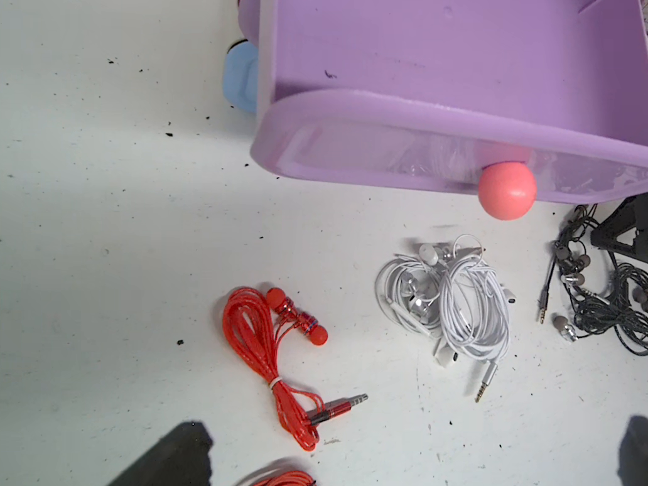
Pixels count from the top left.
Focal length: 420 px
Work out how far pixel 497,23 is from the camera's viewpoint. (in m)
0.208
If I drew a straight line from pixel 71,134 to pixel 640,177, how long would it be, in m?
0.319
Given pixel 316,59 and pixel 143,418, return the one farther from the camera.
pixel 143,418
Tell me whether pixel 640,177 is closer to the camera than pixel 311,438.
Yes
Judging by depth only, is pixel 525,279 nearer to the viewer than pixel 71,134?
No
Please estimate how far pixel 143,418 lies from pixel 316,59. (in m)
0.201
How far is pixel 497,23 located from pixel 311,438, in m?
0.242
